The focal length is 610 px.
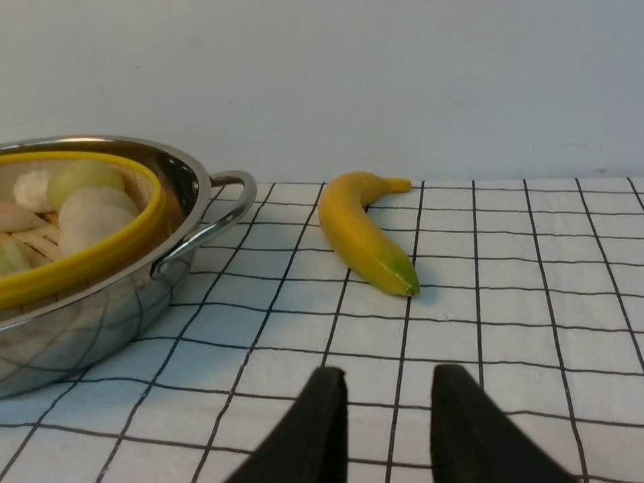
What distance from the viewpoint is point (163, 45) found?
533 mm

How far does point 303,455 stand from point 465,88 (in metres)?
0.47

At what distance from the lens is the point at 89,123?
58.7 centimetres

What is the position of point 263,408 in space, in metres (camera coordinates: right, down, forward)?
(-0.030, 0.089, 0.324)

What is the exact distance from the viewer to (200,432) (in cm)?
31.5

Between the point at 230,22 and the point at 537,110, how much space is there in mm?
268

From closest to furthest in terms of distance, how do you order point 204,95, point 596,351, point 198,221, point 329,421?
point 329,421 → point 596,351 → point 198,221 → point 204,95

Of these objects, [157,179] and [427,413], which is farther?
[157,179]

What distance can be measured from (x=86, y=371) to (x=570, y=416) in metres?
0.27

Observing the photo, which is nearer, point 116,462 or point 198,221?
point 116,462

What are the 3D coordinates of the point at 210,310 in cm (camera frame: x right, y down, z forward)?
(-7.3, 4.5, 40.8)

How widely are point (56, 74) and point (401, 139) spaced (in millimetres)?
311

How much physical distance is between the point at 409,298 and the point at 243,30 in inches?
10.64

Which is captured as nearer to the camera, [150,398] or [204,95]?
[150,398]

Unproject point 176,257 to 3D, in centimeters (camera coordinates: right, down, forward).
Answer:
(-8.1, 0.9, 34.8)

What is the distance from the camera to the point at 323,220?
46.0 centimetres

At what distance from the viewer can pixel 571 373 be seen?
322mm

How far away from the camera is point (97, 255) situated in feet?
1.10

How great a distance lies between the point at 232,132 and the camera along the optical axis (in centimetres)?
57.0

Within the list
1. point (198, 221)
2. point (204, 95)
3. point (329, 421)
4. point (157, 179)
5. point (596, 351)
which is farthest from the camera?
point (204, 95)

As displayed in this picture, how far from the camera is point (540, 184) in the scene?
1.774 ft

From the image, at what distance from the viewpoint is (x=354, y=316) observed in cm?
38.7

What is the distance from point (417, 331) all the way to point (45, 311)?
201 mm
